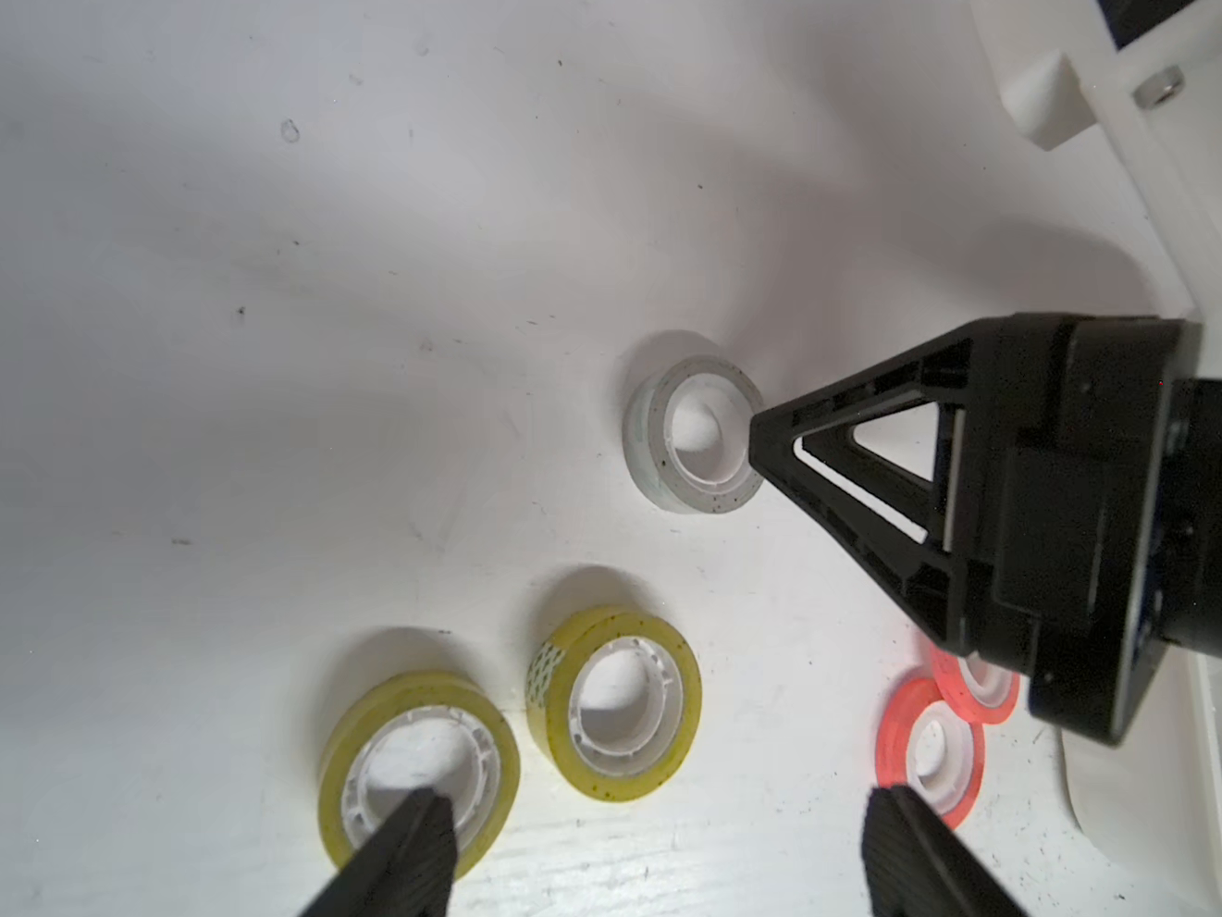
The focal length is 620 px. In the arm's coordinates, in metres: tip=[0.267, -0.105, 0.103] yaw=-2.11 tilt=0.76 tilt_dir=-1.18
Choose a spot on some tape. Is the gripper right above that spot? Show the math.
Tape: at (425, 734)
Spot straight below the gripper: (504, 688)
Offset right in the image ≈ -0.020 m
Offset up in the image ≈ -0.009 m
Image right, in the arm's axes = (cos(yaw), sin(yaw)) = (cos(-2.11), sin(-2.11)) = (-0.513, -0.858)
Image up, in the arm's axes = (-sin(yaw), cos(yaw)) = (0.858, -0.513)
Move = offset right × image right + offset up × image up = -0.020 × (-0.513, -0.858) + (-0.009) × (0.858, -0.513) = (0.003, 0.022) m
New position = tip + move = (0.267, -0.105) + (0.003, 0.022) = (0.270, -0.083) m
Distance to move = √(0.003² + 0.022²) = 0.022 m
Lined up (within 0.02 m)? 0.022 ≥ 0.02, so no
